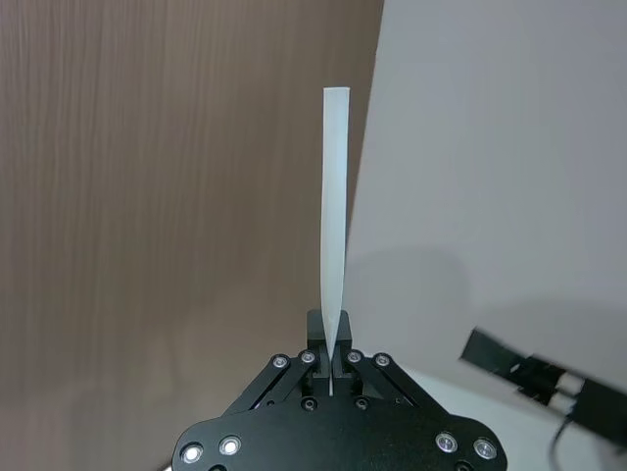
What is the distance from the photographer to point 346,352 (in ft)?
0.519

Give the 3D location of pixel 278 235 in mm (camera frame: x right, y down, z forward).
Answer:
(-51, -4, 577)

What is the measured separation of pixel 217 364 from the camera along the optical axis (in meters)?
0.518

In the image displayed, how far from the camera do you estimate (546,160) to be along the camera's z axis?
0.592 m

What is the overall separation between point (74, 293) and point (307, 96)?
398 millimetres

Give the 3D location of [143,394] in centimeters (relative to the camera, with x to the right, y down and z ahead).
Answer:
(-18.3, 17.0, 41.5)

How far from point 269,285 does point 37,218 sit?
0.347m

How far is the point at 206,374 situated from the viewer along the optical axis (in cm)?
50.2

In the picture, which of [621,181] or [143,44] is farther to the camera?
[621,181]

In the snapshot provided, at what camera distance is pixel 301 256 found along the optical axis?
652 mm

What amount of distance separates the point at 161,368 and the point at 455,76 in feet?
2.065

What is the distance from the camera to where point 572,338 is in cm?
61.5

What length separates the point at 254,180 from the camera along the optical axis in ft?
1.635

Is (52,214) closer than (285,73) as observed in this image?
Yes

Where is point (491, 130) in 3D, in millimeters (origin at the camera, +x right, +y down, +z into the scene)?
(294, -177, 631)

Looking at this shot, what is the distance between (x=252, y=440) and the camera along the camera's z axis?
0.105m

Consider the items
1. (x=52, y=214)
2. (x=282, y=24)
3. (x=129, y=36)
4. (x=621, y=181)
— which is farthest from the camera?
(x=621, y=181)

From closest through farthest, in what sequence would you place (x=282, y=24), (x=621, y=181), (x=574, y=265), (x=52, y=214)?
(x=52, y=214), (x=282, y=24), (x=621, y=181), (x=574, y=265)

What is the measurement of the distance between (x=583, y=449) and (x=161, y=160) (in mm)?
792

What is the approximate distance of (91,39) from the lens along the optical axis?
28.1 cm

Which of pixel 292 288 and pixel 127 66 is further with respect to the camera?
pixel 292 288

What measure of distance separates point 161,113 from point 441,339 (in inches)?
24.64

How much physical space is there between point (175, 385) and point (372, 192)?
1.628ft
